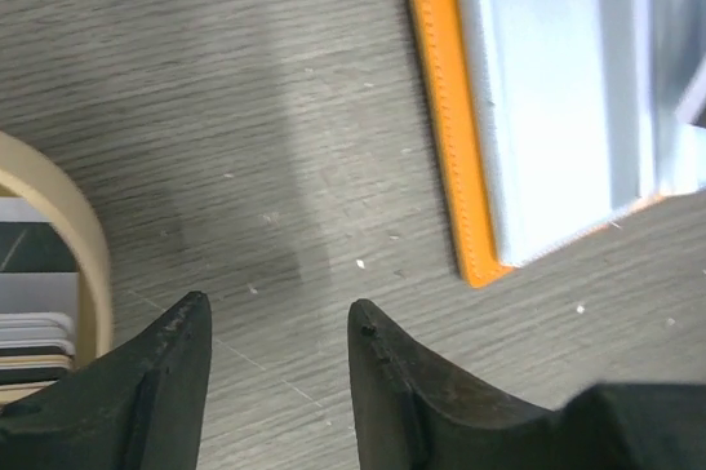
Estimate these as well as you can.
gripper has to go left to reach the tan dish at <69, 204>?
Yes
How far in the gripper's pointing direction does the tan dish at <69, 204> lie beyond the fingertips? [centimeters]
Roughly 0.8 centimeters
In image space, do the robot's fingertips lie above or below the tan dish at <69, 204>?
Below
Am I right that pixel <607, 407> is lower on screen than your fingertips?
Yes
